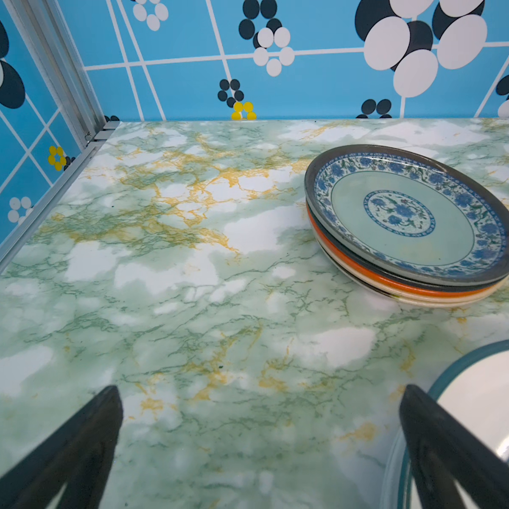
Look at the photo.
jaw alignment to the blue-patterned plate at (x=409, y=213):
Right 4.8 in, up 0.1 in.
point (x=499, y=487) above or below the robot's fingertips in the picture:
Below.
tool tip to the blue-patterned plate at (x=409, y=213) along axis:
5.8 in.
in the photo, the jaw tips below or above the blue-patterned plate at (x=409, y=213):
Below.
